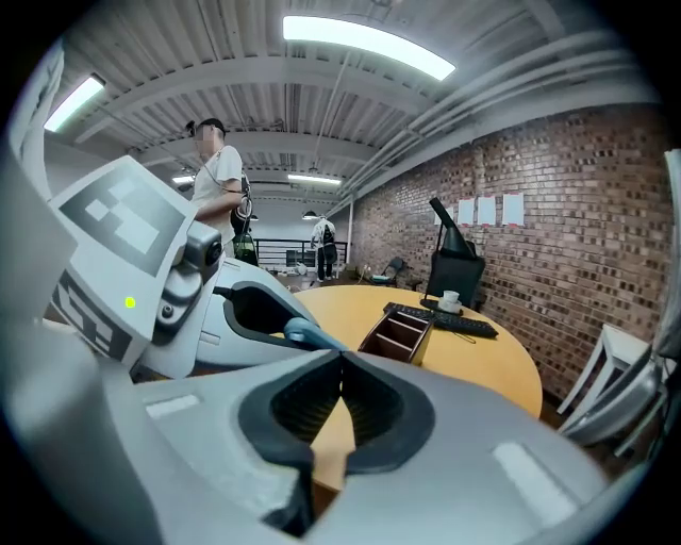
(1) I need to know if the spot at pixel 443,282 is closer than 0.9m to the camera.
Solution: No.
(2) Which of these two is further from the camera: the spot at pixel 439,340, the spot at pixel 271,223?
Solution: The spot at pixel 271,223.
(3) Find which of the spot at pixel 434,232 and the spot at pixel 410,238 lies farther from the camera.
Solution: The spot at pixel 410,238.
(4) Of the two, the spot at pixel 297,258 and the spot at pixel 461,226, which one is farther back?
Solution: The spot at pixel 297,258.
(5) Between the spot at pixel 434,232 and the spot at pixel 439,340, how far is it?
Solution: Roughly 2.01m.
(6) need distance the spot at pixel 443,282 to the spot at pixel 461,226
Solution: Roughly 0.78m.
